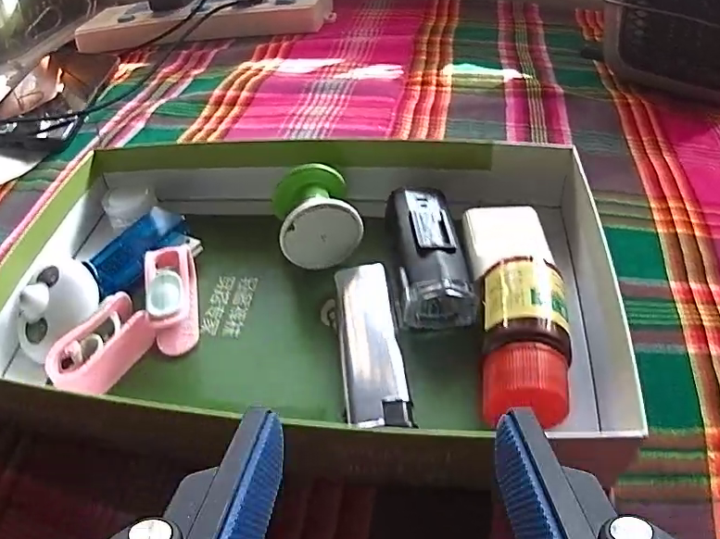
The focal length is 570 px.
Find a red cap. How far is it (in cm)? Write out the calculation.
Position in the image: (524, 370)
Edges: (482, 384), (567, 384)
Apparent size = 567 - 482 = 85 px
True size ≈ 2.6 cm
Distance from the camera = focal length × true size / apparent size = 570 × 2.6 / 85 = 17.4 cm
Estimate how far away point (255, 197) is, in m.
0.27
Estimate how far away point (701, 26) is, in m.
0.31
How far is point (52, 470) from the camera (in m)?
0.17
